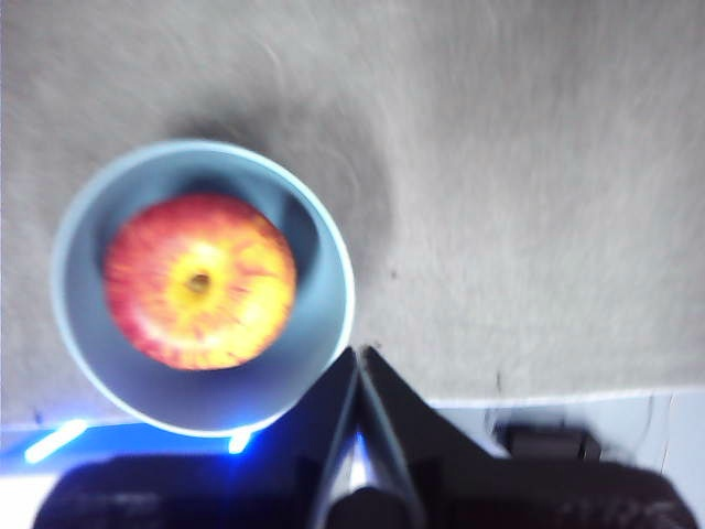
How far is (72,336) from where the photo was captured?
0.663ft

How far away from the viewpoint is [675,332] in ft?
0.827

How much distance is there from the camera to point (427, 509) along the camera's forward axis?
0.064m

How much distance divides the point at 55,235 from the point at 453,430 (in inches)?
9.62

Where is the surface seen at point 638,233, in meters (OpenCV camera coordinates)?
(0.136, -0.015, 0.245)

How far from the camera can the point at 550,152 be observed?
0.788 feet

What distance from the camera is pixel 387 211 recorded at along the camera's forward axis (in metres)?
0.247

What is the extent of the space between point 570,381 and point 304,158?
6.99 inches

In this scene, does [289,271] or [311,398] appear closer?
[311,398]

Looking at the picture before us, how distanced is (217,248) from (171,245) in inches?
0.67

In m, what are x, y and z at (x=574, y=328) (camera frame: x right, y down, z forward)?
(0.108, 0.034, 0.254)

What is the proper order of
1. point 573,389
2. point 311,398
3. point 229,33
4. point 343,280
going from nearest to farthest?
point 311,398, point 343,280, point 229,33, point 573,389

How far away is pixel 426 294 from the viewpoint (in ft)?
0.831

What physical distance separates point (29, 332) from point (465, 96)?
25.5 centimetres

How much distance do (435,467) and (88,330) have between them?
0.633 feet

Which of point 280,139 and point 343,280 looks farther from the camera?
point 280,139

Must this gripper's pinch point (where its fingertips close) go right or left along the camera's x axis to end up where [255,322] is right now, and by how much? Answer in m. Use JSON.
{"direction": "left", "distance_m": 0.042}

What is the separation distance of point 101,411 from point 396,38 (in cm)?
24.6

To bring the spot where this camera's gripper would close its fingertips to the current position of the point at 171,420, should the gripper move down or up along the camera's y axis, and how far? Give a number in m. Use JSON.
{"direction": "down", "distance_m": 0.041}

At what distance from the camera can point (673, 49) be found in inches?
9.12

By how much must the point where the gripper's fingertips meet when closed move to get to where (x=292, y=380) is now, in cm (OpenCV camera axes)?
(-3.1, 2.7, 8.8)

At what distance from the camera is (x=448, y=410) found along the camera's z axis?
0.264 m

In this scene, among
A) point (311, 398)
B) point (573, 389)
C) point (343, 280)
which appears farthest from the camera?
point (573, 389)

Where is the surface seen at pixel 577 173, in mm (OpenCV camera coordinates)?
(105, -43, 241)

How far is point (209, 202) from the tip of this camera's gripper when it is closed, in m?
0.099

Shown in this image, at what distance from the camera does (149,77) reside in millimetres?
241

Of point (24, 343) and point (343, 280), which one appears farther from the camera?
point (24, 343)
